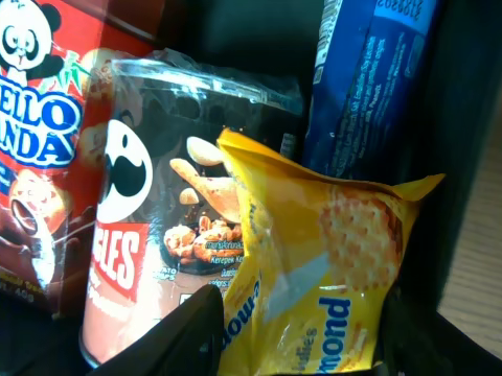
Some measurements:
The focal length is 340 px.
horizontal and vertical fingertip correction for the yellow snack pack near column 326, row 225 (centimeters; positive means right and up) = (0.7, 2.8)
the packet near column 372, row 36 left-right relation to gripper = right
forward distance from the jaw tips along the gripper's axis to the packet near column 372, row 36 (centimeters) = 5.3
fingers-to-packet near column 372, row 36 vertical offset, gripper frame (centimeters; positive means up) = 7.0
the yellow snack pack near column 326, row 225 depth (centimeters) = 8.4
